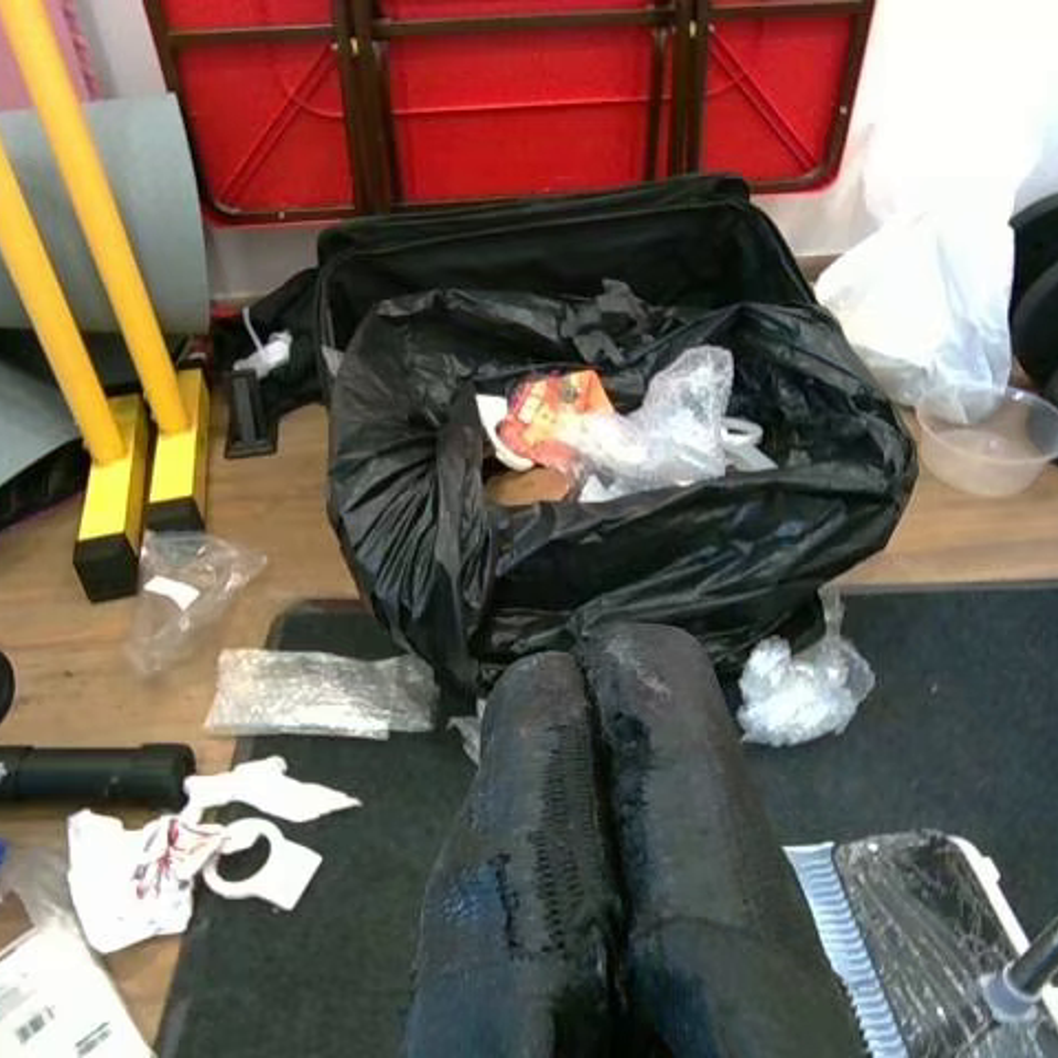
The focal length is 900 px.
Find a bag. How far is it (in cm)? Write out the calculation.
Location: (479, 585)
Edges: (329, 490), (904, 498)
Apparent span = sqrt((904 - 329)^2 + (498 - 490)^2) = 575 px
Real span: about 48.9 cm
Depth = focal length * real span / apparent span = 900 * 48.9 / 575 = 76.5 cm
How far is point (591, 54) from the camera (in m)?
1.100
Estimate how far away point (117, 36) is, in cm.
107.9
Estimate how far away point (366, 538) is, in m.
0.712
